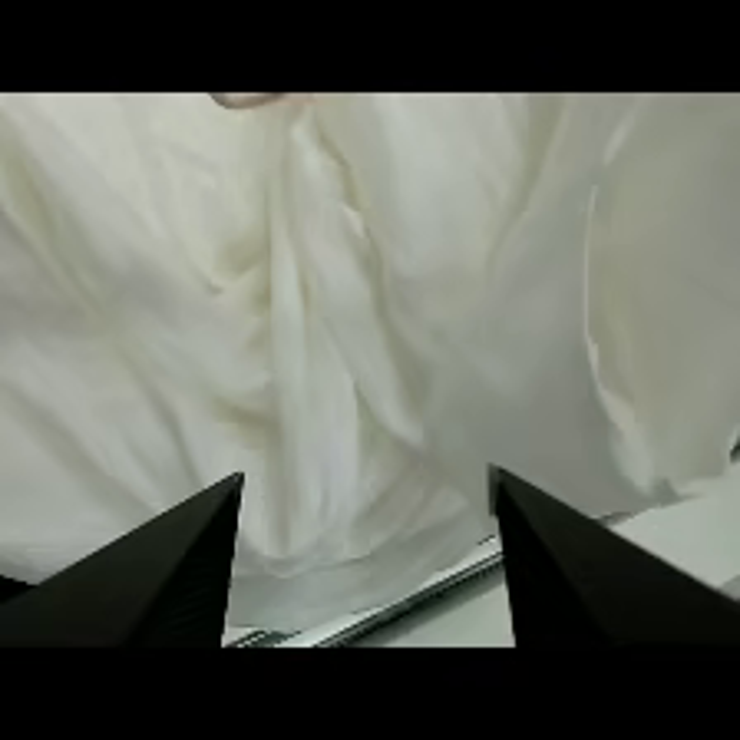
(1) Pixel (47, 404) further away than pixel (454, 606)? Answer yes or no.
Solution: no
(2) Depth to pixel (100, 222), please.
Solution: 10.0 inches
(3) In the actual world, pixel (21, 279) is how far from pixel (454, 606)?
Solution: 9.3 inches
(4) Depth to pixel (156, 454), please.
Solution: 10.4 inches
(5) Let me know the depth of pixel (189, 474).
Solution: 10.5 inches
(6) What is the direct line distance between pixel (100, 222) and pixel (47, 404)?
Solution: 2.4 inches
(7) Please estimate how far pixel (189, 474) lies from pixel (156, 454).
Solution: 0.5 inches
